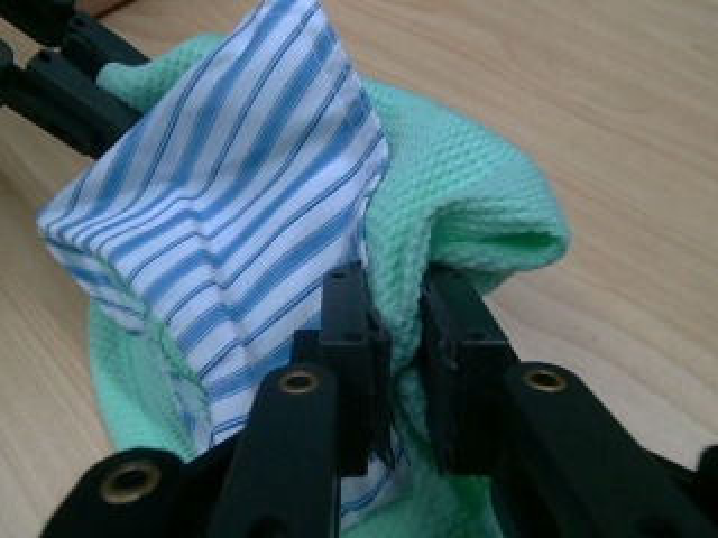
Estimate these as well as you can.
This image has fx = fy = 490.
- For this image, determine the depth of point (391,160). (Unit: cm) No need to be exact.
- The depth is 11 cm.
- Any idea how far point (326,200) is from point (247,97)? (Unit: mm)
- They're about 31 mm apart.
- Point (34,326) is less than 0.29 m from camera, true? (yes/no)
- yes
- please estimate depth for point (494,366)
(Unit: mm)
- Close to 72 mm.
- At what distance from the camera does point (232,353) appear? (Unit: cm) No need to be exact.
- Close to 10 cm.
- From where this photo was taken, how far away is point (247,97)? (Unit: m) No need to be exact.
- Somewhere near 0.11 m.
